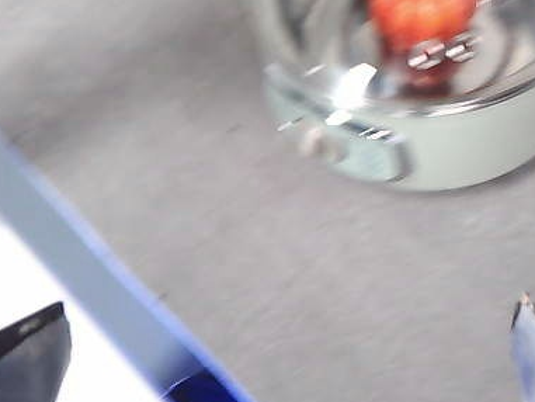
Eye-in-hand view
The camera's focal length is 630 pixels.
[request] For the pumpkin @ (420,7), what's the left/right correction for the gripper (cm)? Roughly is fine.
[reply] 9 cm right.
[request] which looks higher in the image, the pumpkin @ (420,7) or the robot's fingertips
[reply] The pumpkin @ (420,7).
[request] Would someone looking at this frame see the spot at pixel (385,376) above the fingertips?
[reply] No.
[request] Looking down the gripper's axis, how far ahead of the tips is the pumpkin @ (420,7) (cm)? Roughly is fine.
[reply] About 34 cm.
